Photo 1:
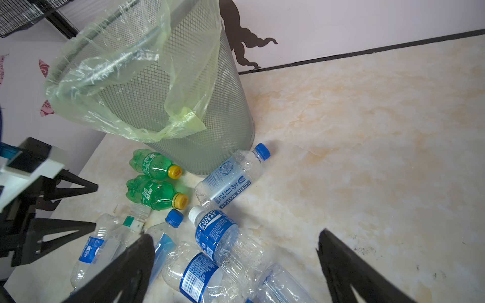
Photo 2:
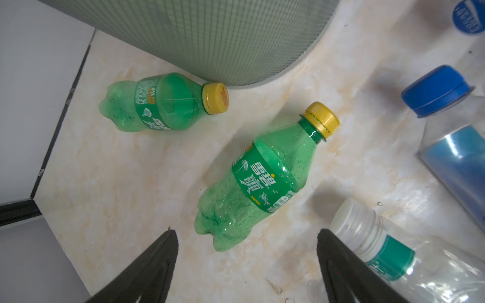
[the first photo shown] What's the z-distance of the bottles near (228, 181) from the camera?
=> The bottles near (228, 181) sits about 31.4 centimetres away.
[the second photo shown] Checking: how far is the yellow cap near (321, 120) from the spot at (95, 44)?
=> 39.3 centimetres or so.
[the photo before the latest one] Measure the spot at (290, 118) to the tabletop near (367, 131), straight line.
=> Estimated: 14.9 centimetres.
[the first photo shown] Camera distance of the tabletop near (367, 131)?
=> I'd say 32.0 centimetres.
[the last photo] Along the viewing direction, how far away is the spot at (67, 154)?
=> That's 32.7 centimetres.
